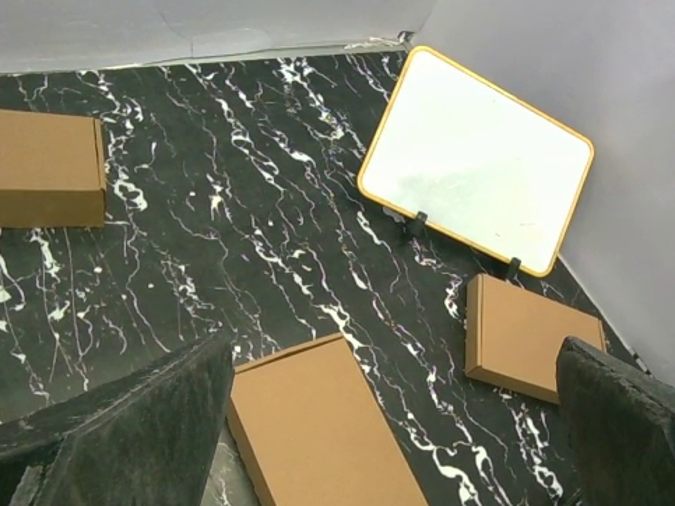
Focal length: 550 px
The remaining forward travel before the fingers are even with the box at column 338, row 491 is 8.3 cm.
To bring the tool in line with the box at column 338, row 491, nudge it left.
